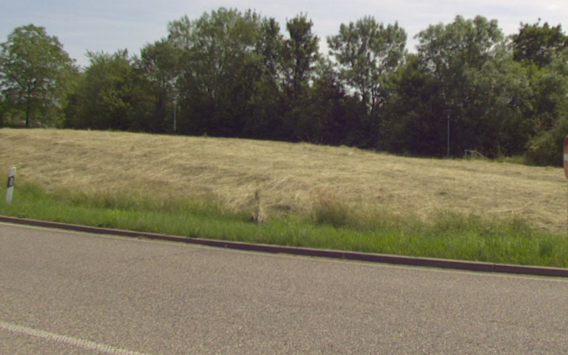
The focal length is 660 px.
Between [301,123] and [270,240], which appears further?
[301,123]

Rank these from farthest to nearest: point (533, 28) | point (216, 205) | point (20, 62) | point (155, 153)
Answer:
point (20, 62) → point (533, 28) → point (155, 153) → point (216, 205)

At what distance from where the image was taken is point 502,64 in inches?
1766

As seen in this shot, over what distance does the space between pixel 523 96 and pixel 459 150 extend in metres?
5.51

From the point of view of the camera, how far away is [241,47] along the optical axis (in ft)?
190

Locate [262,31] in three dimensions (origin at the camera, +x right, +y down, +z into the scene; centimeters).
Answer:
(-189, -1255, 5808)

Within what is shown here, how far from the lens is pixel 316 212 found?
13792 mm

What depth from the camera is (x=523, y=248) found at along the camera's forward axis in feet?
28.2

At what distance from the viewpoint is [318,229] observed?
10805mm

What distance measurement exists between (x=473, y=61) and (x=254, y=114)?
1868 cm

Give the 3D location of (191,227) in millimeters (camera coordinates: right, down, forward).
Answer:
(-1541, 807, 11378)

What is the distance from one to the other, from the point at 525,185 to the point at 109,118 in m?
65.6

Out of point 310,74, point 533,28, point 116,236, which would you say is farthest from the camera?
point 533,28

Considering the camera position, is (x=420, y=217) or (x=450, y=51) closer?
(x=420, y=217)

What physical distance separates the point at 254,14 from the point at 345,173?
42.0 m

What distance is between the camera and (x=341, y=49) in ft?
171

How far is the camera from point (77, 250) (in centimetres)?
1030

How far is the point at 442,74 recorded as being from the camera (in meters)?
44.7

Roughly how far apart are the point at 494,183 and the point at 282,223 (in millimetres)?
9684

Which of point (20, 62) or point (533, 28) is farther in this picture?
point (20, 62)

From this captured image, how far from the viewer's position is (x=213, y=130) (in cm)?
5976

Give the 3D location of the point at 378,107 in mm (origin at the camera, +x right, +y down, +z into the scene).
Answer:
(7262, -5254, 50350)

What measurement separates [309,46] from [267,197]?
1611 inches
